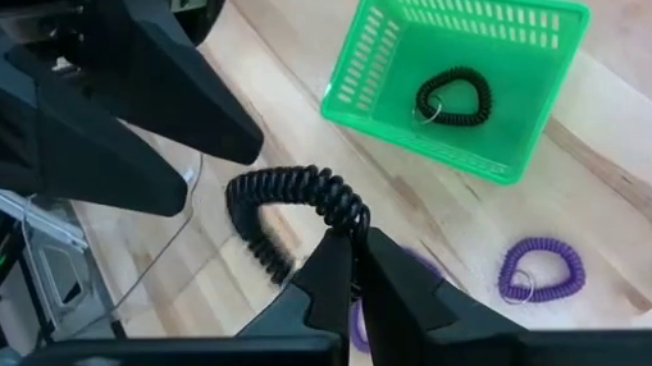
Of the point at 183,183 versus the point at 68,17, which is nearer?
the point at 183,183

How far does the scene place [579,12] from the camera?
23.7 cm

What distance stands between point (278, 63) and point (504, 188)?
24.7 centimetres

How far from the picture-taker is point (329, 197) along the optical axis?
103mm

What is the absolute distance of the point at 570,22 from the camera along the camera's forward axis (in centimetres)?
24.7

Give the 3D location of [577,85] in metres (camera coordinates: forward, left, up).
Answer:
(0.285, -0.172, 0.067)

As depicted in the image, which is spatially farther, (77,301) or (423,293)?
(77,301)

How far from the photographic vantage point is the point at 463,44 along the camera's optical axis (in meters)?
0.325

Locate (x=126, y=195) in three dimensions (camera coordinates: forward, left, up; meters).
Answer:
(0.101, 0.049, -0.003)

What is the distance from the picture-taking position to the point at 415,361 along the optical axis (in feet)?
0.207

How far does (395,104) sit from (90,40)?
25.2 cm

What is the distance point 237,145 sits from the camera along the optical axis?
122 millimetres

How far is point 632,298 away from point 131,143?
0.985ft

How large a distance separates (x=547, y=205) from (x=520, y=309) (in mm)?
75

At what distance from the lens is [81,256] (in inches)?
22.29

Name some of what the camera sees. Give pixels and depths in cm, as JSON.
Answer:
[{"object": "green bin", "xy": [459, 79], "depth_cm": 32.3}]

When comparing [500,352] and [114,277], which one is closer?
[500,352]

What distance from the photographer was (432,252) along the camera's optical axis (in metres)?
0.327
